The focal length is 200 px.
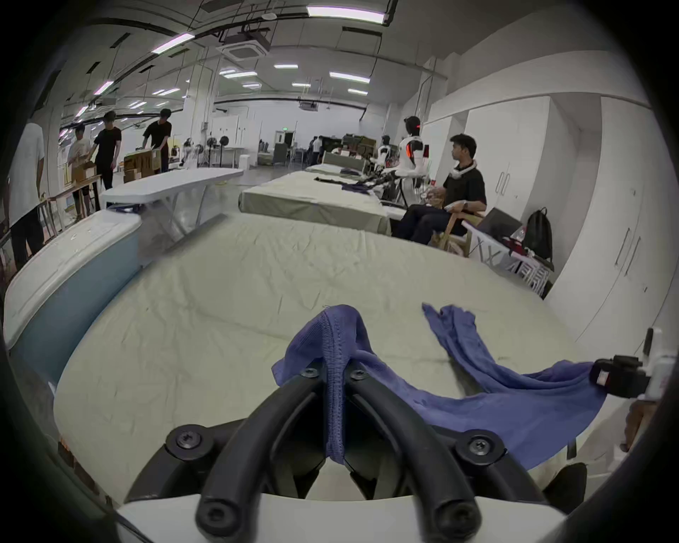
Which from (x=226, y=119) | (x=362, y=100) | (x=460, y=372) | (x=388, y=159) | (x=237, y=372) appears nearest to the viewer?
(x=237, y=372)

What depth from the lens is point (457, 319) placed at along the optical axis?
0.52 meters

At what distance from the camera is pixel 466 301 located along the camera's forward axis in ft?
2.19

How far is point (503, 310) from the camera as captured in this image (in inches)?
26.00

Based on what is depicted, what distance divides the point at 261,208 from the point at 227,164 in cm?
586.8

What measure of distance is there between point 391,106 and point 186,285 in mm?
8584

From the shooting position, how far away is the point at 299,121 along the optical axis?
604.7cm

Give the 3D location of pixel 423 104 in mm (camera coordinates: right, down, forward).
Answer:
(2594, -5204, 4389)

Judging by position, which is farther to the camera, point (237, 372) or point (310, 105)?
point (310, 105)

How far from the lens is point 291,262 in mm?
644

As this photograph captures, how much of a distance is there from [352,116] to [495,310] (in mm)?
8062

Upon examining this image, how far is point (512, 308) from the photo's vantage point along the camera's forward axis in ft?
2.25

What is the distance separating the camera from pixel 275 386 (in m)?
0.31

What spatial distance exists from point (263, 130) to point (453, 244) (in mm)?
7922

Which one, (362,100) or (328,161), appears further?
(362,100)

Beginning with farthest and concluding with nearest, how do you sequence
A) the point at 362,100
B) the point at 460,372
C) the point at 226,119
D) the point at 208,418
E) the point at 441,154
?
the point at 362,100 > the point at 226,119 > the point at 441,154 > the point at 460,372 > the point at 208,418

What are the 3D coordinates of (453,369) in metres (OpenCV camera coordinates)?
(0.277, 0.235, 0.403)

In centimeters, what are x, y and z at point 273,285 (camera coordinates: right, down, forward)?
(-18.1, 3.3, 53.5)

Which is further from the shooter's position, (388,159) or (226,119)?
(226,119)

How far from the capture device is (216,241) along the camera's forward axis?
0.65 meters

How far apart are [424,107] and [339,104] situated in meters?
3.18

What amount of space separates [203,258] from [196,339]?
1.063ft

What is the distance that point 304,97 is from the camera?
18.389 ft
